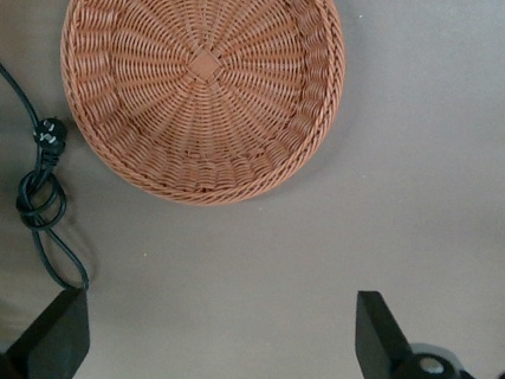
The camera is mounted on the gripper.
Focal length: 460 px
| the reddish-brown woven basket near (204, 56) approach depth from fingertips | 14.1 inches |
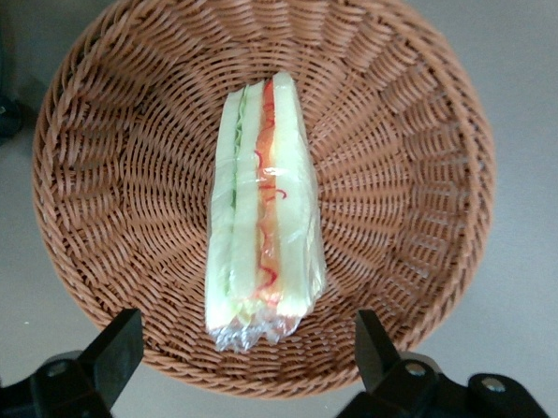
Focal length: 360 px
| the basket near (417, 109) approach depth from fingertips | 3.4 inches |
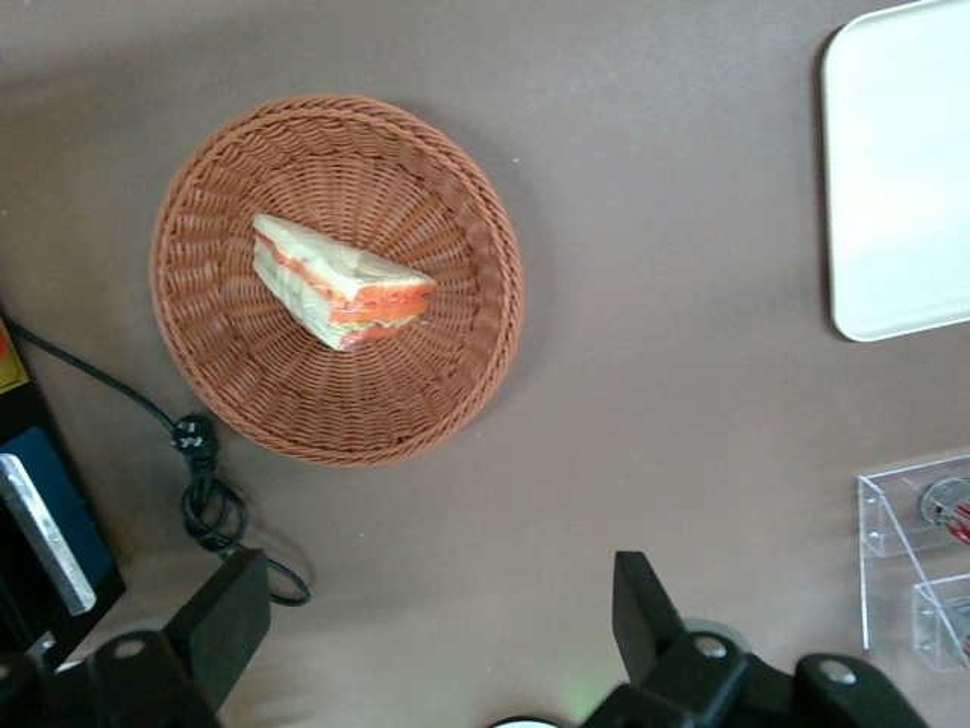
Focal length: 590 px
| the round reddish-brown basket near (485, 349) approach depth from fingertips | 13.2 inches |
